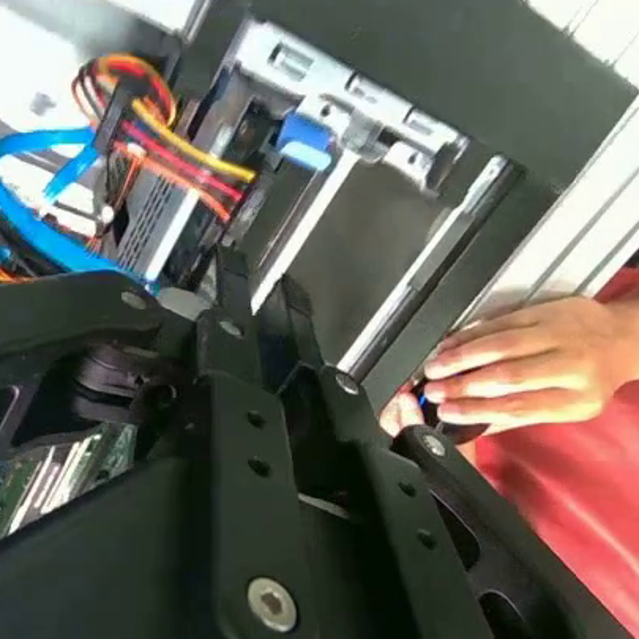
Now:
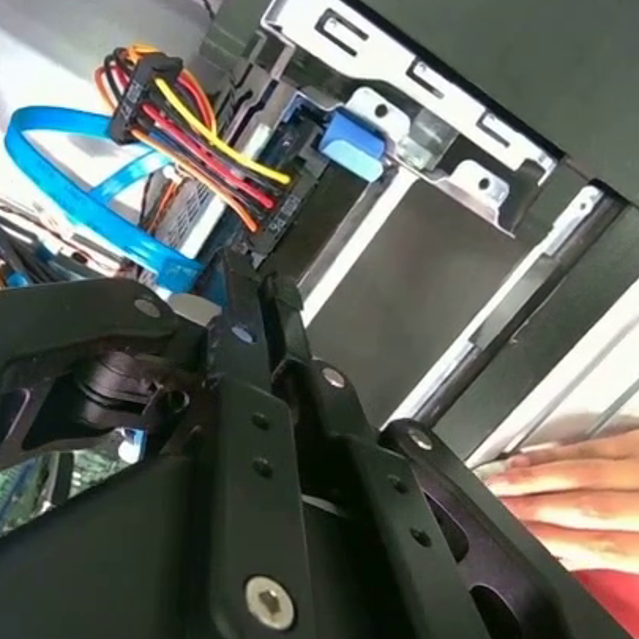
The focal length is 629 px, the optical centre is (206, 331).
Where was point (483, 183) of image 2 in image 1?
[411, 159]
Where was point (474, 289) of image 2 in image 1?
[409, 236]
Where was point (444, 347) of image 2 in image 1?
[387, 289]
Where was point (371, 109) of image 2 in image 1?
[317, 111]
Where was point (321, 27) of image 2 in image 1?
[274, 58]
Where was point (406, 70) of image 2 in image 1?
[345, 84]
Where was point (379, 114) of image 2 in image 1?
[324, 114]
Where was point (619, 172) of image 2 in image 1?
[516, 146]
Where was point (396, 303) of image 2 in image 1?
[344, 239]
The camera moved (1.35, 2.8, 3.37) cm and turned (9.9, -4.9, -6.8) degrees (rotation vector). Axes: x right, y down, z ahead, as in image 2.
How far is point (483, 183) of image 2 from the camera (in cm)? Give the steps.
Match in image 1: (411, 159)
Lens distortion: small
With the camera's turn undone = (411, 159) rotated by (-9.9, 4.9, 6.8) degrees = (478, 296)
Disparity in y = 296 - 183 = 113 px
Pixels from centre = 296 - 331 = -35 px
Depth = (focal length * move down - pixels from centre * move ahead) / disparity = (629 * 2.8 - (-35) * 3.37) / 113 = (1761.2 - (-117.95)) / 113 = 1879.15 / 113 = 16.6 cm
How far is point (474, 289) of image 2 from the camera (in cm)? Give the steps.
Match in image 1: (409, 236)
Lens distortion: small
With the camera's turn undone = (409, 236) rotated by (-9.9, 4.9, 6.8) degrees = (472, 372)
Disparity in y = 372 - 289 = 83 px
Pixels from centre = 372 - 331 = 41 px
Depth = (focal length * move down - pixels from centre * move ahead) / disparity = (629 * 2.8 - 41 * 3.37) / 83 = (1761.2 - 138.17) / 83 = 1623.03 / 83 = 19.6 cm
